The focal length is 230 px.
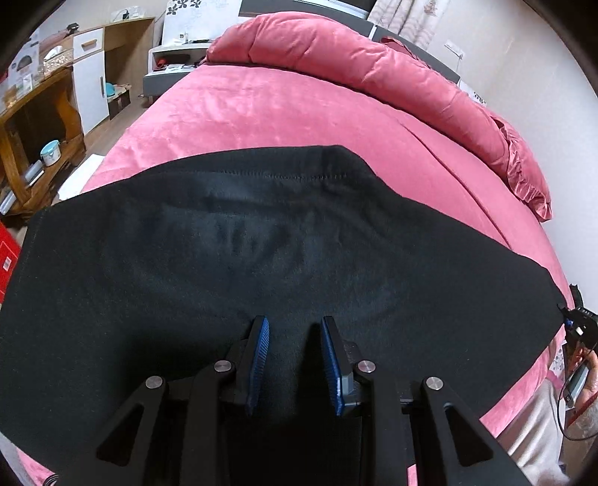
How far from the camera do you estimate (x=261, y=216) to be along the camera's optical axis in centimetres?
14.7

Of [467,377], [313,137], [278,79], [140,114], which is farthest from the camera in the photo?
[140,114]

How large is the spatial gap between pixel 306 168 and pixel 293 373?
0.14m

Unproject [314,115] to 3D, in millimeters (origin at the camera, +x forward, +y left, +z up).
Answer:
(297, -31, 217)

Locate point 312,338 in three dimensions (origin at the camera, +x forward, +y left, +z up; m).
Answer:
(0.117, -0.010, -0.042)

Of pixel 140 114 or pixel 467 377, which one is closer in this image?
pixel 467 377

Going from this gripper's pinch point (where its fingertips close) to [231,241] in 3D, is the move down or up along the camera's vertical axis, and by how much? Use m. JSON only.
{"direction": "up", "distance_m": 0.046}

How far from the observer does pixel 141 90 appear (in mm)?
1123

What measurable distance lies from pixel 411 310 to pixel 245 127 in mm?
257

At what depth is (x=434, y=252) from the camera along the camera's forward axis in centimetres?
16.5

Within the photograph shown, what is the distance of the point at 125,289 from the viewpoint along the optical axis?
4.11 inches

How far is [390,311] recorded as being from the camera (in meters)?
0.13

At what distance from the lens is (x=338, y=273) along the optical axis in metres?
0.14

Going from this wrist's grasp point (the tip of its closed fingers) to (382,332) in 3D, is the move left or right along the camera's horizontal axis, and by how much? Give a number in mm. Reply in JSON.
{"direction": "right", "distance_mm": 53}

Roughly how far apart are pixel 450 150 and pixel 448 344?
57.3cm

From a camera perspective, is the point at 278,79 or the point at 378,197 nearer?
the point at 378,197

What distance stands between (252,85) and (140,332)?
0.44m

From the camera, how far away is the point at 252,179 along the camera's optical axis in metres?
0.15

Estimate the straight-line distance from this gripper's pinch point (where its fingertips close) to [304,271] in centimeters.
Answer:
2.9

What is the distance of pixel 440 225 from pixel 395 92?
54.0 cm

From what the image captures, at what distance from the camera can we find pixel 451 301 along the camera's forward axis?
14.7 centimetres

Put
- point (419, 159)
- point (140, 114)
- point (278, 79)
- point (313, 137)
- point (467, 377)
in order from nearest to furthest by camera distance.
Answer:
point (467, 377) → point (313, 137) → point (419, 159) → point (278, 79) → point (140, 114)

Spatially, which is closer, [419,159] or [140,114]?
[419,159]

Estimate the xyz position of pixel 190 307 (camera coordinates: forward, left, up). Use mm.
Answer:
(110, 54, -25)

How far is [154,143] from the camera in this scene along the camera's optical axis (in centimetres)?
20.4

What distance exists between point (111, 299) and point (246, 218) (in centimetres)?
9.8

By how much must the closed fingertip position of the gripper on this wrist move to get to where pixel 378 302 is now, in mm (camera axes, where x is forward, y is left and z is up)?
(4, -53, 8)
